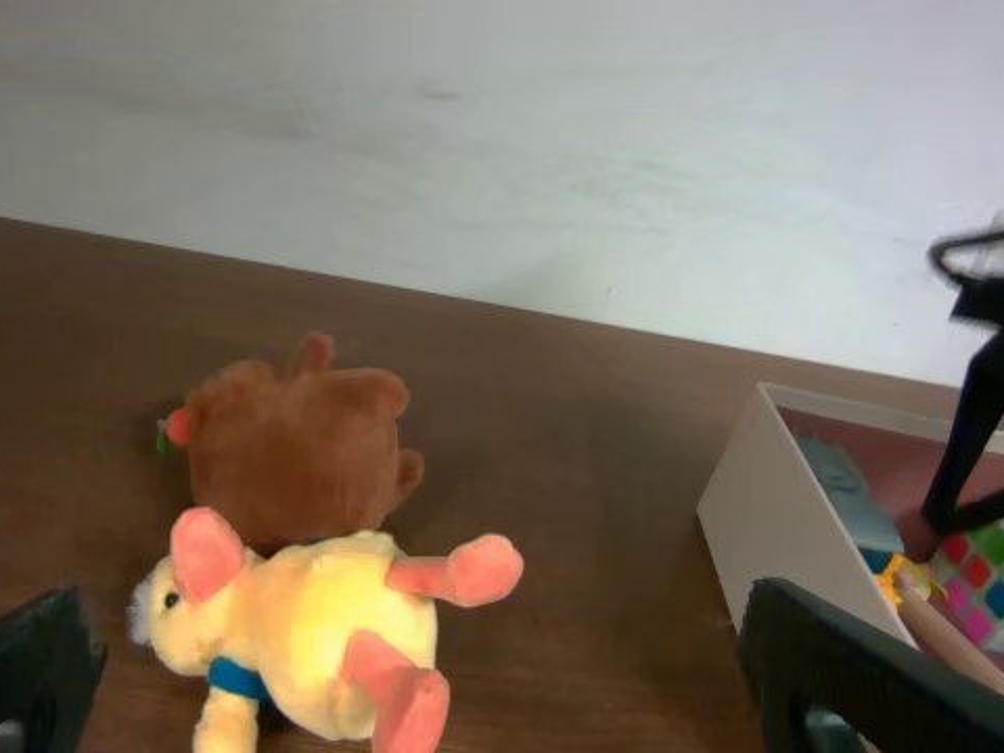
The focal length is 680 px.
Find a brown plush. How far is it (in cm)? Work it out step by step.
Pixel: (302, 467)
Edge pixels: (192, 490), (405, 406)
Apparent size = √((405 − 192)² + (490 − 406)²) = 229 px
True size ≈ 10.2 cm
Distance = focal length × true size / apparent size = 680 × 10.2 / 229 = 30.3 cm
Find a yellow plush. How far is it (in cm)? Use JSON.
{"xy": [306, 626], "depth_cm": 21.9}
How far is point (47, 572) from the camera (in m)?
0.30
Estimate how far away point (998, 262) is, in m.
0.58
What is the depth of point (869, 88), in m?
0.52
